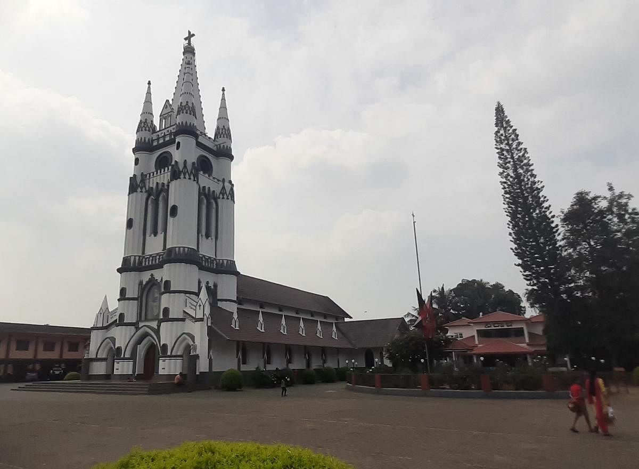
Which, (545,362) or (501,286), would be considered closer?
(545,362)

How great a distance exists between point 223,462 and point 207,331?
87.2 feet

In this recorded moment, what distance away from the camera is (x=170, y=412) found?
1617 cm

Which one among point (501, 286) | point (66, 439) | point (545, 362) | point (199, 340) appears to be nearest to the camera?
point (66, 439)

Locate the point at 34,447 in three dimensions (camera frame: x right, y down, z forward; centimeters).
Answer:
(-659, 491, 987)

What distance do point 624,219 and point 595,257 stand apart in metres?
3.75

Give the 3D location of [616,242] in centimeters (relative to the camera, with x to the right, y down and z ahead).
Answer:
(2019, 52, 2900)

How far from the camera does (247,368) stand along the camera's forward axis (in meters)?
33.0

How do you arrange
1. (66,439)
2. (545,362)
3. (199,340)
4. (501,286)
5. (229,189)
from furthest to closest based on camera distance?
(501,286) → (229,189) → (199,340) → (545,362) → (66,439)

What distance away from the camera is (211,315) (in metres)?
31.2

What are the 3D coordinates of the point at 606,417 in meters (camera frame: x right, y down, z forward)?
(6.83, 4.35, 10.18)

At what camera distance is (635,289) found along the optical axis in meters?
27.6

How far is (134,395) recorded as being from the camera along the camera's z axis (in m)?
24.1

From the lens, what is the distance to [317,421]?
1330 cm

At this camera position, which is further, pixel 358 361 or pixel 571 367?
pixel 358 361

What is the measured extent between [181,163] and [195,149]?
2.19 meters

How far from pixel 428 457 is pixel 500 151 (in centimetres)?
3184

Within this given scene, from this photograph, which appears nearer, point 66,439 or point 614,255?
point 66,439

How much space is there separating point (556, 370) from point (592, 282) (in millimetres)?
11795

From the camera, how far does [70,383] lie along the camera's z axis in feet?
95.8

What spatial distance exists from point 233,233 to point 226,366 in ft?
40.3

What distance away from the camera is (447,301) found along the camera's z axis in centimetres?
6875

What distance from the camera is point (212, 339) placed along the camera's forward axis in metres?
30.4
